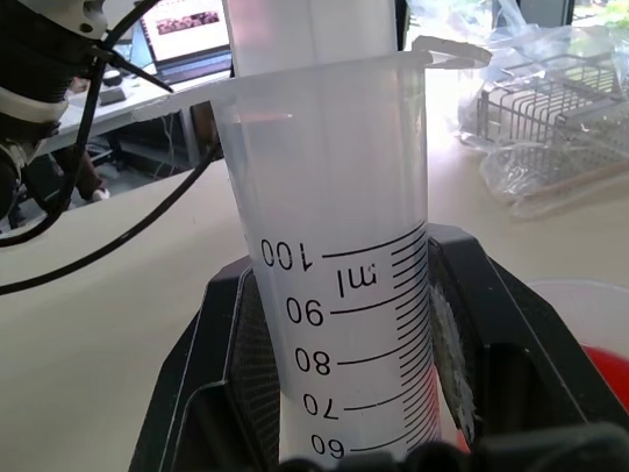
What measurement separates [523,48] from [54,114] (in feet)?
1.688

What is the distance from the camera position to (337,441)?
0.084 metres

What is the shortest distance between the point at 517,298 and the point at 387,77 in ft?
0.123

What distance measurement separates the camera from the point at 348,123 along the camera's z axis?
0.067 metres

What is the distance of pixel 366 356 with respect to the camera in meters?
0.078

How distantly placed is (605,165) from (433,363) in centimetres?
42.6

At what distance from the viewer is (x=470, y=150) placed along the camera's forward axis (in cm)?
57.3

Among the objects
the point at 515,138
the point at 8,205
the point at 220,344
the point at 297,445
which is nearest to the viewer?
the point at 220,344

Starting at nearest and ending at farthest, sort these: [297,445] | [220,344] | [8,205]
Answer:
[220,344], [297,445], [8,205]

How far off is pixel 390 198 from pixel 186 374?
0.040 meters

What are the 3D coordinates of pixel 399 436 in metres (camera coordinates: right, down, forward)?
(0.016, 0.038, 0.086)

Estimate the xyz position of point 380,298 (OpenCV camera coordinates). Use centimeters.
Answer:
(1.1, 1.0, 7.5)

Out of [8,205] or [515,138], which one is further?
[515,138]

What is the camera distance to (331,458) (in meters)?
0.086

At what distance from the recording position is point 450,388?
7.8 centimetres

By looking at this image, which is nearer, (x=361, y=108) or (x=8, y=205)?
(x=361, y=108)

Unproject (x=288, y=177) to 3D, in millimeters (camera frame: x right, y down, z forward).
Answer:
(-4, -9, 70)

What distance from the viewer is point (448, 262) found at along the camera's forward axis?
7.6 centimetres

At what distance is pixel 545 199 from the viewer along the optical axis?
43.6 centimetres

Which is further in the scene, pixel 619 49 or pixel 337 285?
pixel 619 49

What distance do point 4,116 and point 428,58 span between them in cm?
22.5

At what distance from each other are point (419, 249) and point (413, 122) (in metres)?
0.021

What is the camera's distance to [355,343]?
0.077 meters
